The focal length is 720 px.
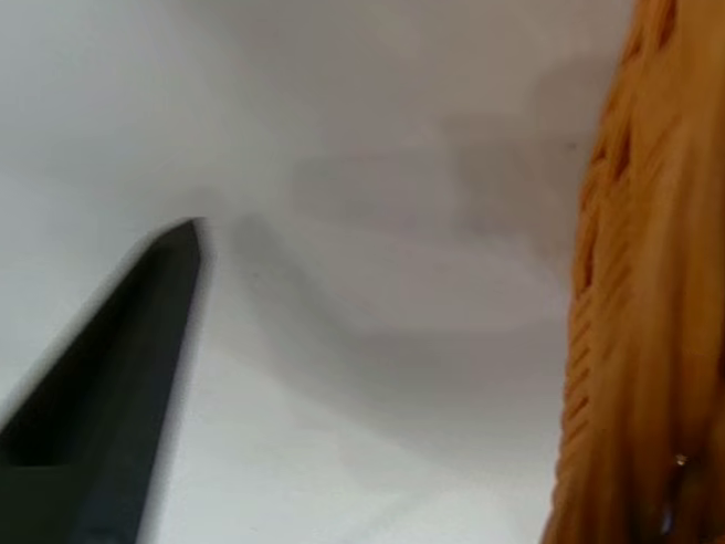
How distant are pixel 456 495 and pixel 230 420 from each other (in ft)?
0.240

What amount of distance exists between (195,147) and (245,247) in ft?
0.081

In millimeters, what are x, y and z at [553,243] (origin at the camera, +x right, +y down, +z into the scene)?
(43, -6, 159)

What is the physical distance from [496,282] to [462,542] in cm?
10.3

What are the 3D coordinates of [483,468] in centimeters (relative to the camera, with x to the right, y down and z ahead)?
(3.5, 5.7, 20.4)

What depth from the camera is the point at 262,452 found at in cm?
19.3

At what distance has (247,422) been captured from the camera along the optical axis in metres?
0.186

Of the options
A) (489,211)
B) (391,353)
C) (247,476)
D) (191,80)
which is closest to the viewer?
(191,80)

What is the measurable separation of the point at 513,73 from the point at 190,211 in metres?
0.070

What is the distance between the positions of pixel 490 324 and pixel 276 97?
0.075 m

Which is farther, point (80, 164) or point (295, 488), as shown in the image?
point (295, 488)

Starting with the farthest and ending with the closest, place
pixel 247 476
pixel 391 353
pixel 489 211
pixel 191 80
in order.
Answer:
pixel 247 476 > pixel 391 353 > pixel 489 211 > pixel 191 80

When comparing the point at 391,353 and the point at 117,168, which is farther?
the point at 391,353

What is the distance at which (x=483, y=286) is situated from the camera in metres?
0.166

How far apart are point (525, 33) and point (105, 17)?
0.245 feet

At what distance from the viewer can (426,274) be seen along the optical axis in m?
0.162

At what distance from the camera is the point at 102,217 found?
0.485 feet

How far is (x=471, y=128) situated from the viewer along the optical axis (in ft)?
0.465

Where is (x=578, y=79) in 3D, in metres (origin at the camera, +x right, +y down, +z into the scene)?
(0.042, -0.038, 0.137)

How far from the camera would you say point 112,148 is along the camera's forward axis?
139 mm

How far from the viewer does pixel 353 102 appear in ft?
0.449

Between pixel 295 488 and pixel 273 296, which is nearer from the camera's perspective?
pixel 273 296

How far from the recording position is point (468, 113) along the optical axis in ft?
0.459
